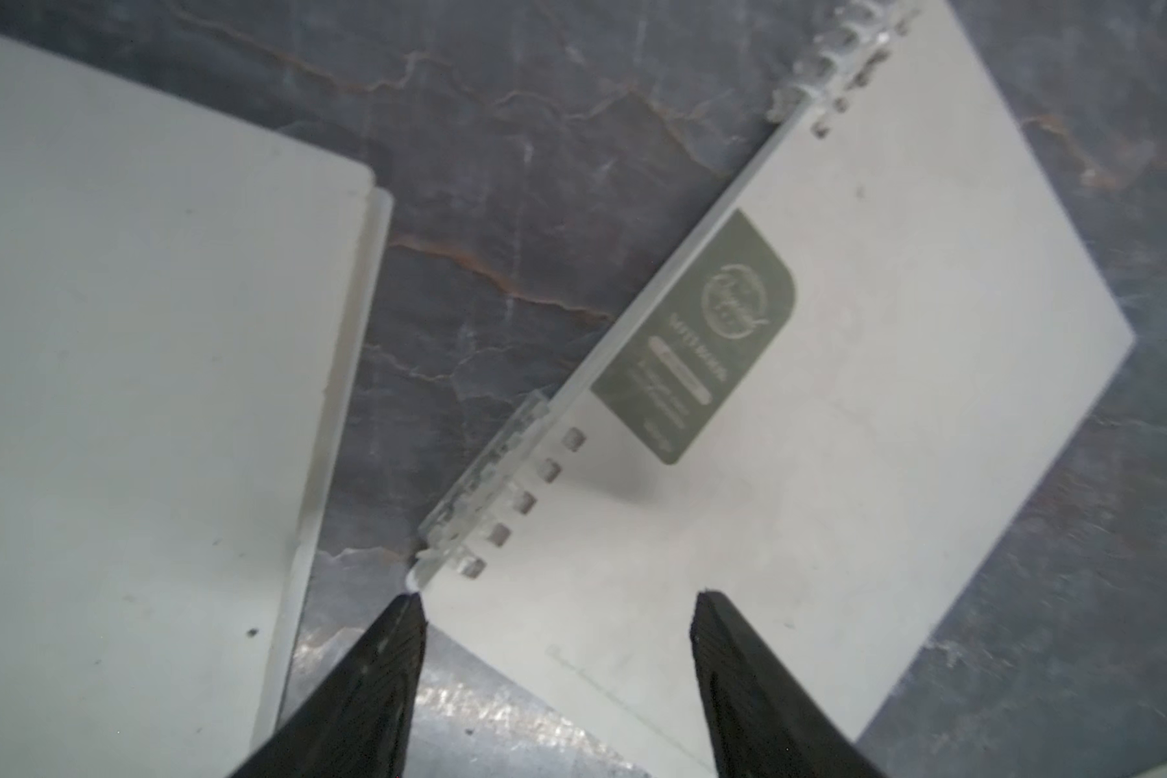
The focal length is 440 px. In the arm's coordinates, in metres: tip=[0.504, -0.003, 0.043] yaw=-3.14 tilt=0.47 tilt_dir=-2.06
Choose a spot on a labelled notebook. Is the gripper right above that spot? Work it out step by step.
Labelled notebook: at (866, 405)
Spot straight below the gripper: (527, 562)
Error right in the image ≈ 0.108 m
Error up in the image ≈ 0.040 m
Image right, in the arm's axes = (cos(yaw), sin(yaw)) = (cos(-3.14), sin(-3.14)) = (-1.000, -0.002)
Image up, in the arm's axes = (-sin(yaw), cos(yaw)) = (0.002, -1.000)
Move = error right · image right + error up · image up = 0.108 · (-1.000, -0.002) + 0.040 · (0.002, -1.000) = (-0.108, -0.040) m
Target = tip + move = (0.504, -0.003) + (-0.108, -0.040) = (0.396, -0.043) m
Distance to move = √((-0.108)² + (-0.040)²) = 0.115 m
Lined up (within 0.02 m)? 0.115 ≥ 0.02, so no
